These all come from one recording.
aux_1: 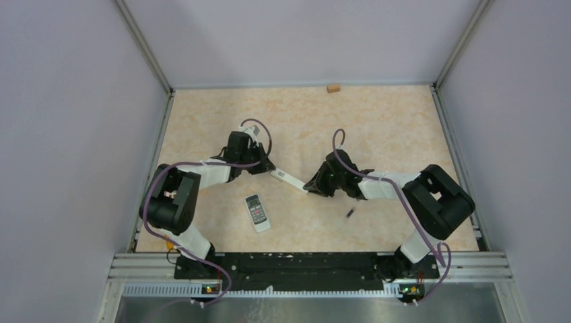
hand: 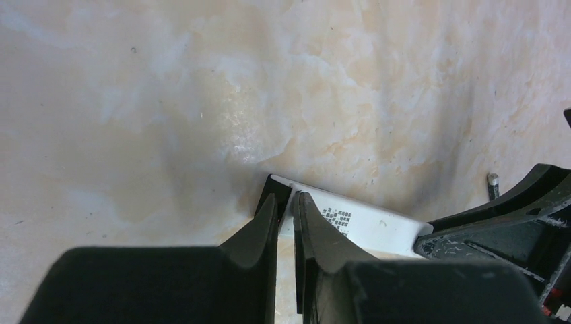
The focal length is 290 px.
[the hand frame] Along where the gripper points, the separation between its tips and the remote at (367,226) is 0.007 metres.
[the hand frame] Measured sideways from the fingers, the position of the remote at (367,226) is 0.049 metres right.
